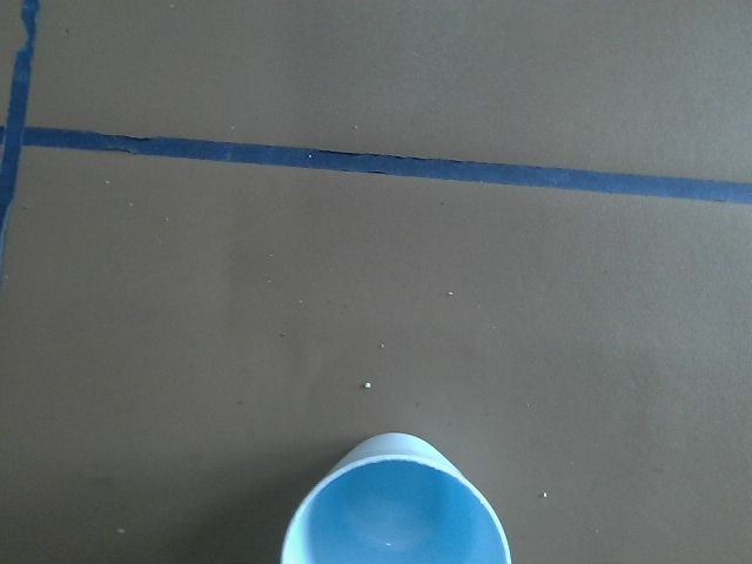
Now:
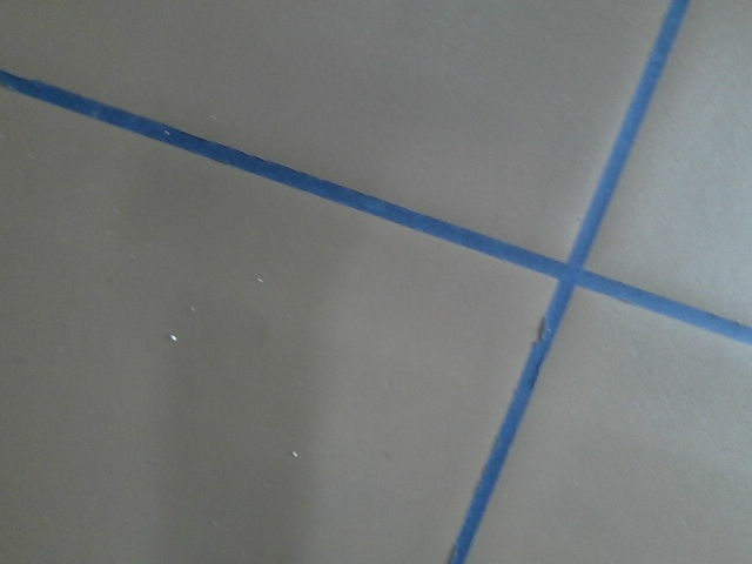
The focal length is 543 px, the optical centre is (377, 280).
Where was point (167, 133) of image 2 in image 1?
[311, 157]
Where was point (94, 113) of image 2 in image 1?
[227, 155]
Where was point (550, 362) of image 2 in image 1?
out of view
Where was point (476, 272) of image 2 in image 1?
[694, 222]
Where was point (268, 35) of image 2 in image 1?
[397, 28]
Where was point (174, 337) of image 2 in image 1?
[368, 384]
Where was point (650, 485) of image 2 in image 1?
out of view
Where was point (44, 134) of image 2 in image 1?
[176, 192]
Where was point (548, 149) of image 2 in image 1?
[733, 69]
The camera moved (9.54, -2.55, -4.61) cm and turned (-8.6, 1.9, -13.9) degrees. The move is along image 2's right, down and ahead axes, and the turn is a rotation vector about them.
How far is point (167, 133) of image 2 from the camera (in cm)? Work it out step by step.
In image 1: (311, 157)
Lens distortion: small
Without the rotation = (311, 157) rotated by (8.6, -1.9, 13.9) degrees = (333, 52)
Parallax in x = 333 - 167 = 166 px
Pixels from centre = 333 - 377 = -44 px
Depth = (focal length * move right - pixels from centre * move ahead) / parallax = (543 * 9.54 - (-44) * (-4.61)) / 166 = (5180.22 - 202.84) / 166 = 4977.38 / 166 = 30.0 cm
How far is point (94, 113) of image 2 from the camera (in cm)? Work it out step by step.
In image 1: (227, 155)
Lens distortion: small
Without the rotation = (227, 155) rotated by (8.6, -1.9, 13.9) degrees = (246, 27)
Parallax in x = 246 - 94 = 152 px
Pixels from centre = 246 - 377 = -131 px
Depth = (focal length * move right - pixels from centre * move ahead) / parallax = (543 * 9.54 - (-131) * (-4.61)) / 152 = (5180.22 - 603.91) / 152 = 4576.31 / 152 = 30.1 cm
